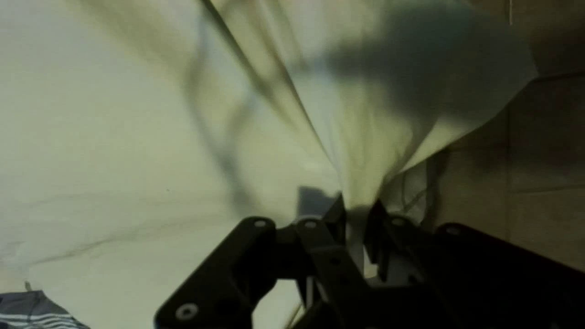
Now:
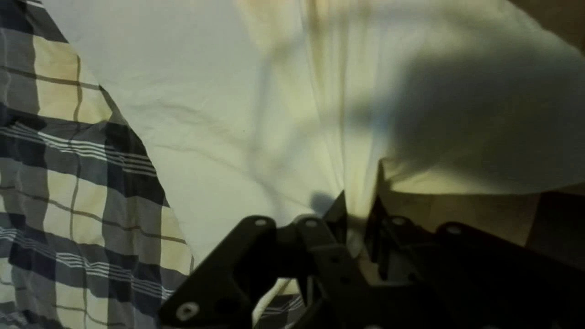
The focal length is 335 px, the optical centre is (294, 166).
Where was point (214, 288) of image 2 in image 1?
on the gripper
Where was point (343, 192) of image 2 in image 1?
moved
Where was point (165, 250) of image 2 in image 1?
out of view
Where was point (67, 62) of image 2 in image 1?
out of view
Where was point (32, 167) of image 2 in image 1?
out of view
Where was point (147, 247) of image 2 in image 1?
out of view
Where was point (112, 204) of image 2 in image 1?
out of view
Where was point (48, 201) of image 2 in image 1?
out of view
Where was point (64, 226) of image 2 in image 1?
out of view
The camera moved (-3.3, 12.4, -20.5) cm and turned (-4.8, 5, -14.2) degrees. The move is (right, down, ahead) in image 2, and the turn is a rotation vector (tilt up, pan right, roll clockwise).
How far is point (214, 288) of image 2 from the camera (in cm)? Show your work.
Same point in image 1: it moves with the camera, so can't triangulate
Depth by eye ≈ 9.2 cm
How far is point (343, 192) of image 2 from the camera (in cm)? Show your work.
Same point in image 1: it moved, so can't triangulate
Depth by eye ≈ 14.0 cm
